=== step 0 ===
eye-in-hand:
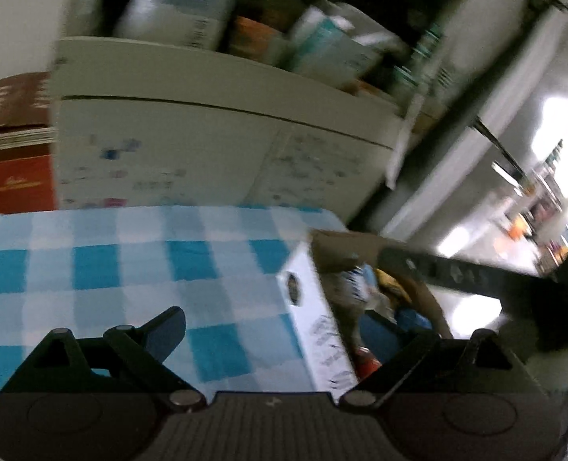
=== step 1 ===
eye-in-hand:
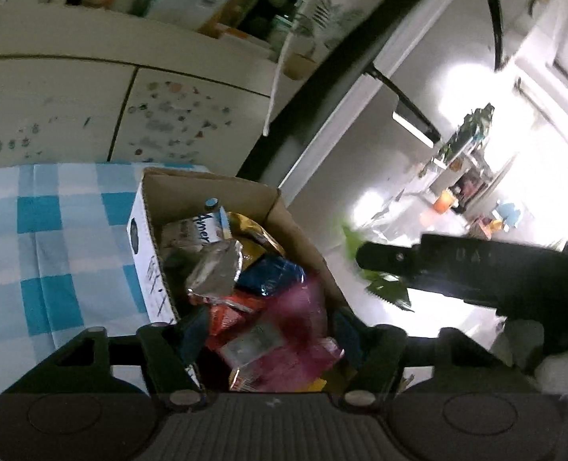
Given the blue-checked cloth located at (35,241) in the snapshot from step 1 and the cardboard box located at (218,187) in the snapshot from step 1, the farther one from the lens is the cardboard box.
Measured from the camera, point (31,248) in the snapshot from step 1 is 21.0 cm away.
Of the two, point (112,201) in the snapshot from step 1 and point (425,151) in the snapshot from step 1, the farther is point (425,151) in the snapshot from step 1.
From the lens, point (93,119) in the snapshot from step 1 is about 29.1 cm away.
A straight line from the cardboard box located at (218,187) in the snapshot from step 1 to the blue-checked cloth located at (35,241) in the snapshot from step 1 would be 21.4 cm long.
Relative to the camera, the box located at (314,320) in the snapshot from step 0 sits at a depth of 29.1 cm.
